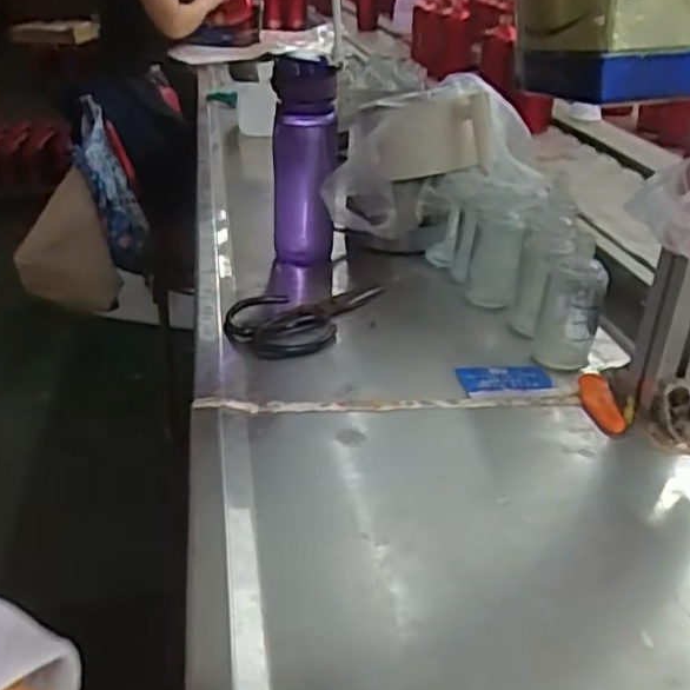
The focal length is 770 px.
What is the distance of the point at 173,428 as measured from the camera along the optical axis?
183.9cm

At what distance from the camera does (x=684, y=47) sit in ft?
1.557

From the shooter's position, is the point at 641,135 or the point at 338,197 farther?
the point at 641,135

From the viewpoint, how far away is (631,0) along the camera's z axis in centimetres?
47.0

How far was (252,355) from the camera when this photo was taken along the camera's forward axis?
0.718 meters

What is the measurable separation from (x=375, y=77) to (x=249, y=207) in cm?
47.7

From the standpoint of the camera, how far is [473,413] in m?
0.658

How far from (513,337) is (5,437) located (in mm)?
1342

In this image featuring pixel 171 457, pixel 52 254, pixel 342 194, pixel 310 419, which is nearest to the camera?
pixel 310 419

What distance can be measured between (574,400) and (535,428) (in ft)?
0.157

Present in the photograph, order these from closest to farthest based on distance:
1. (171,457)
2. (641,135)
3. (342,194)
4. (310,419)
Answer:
(310,419) < (342,194) < (641,135) < (171,457)

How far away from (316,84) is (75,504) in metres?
1.280

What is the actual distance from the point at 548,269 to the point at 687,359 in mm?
162

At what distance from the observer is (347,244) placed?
3.104 ft

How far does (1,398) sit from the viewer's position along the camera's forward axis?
172.5 centimetres

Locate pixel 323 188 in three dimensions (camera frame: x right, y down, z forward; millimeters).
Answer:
(-26, -176, 876)

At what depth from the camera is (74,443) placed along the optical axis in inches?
68.64

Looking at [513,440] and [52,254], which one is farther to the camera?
[52,254]

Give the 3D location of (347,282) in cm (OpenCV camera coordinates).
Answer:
(0.3, -7.9, 97.0)

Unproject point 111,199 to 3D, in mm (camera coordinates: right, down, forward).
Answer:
(-442, -274, 1444)

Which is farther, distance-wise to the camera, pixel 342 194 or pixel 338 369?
pixel 342 194

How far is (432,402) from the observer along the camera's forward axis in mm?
664

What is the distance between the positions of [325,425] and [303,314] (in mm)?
194
